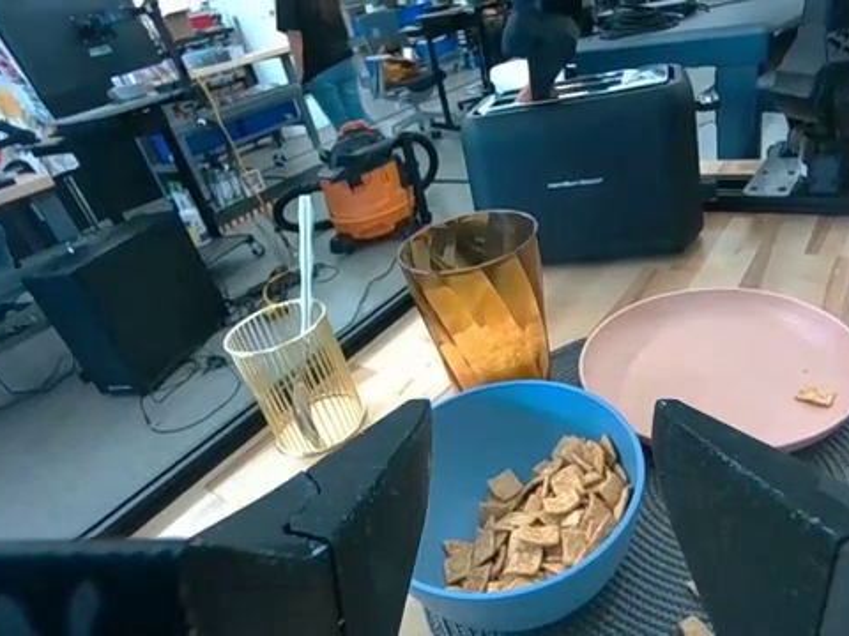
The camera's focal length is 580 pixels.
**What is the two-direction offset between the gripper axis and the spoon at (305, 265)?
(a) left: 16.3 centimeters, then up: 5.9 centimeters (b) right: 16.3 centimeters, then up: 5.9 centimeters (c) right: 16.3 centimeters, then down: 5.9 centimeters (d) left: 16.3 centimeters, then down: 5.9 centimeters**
d

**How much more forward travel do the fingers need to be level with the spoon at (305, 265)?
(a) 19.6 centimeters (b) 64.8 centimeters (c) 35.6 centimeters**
c

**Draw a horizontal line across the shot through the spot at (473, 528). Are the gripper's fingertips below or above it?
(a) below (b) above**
b

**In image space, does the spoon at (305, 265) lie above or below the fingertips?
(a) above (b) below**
a

